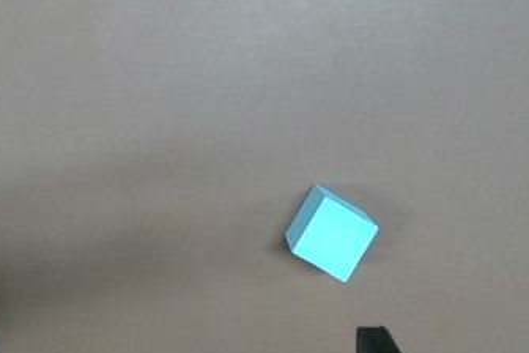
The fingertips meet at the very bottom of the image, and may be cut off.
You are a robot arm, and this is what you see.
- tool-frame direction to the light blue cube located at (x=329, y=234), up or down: down
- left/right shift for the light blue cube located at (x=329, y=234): right: 11 centimeters
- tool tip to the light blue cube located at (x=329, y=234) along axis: 38 centimeters
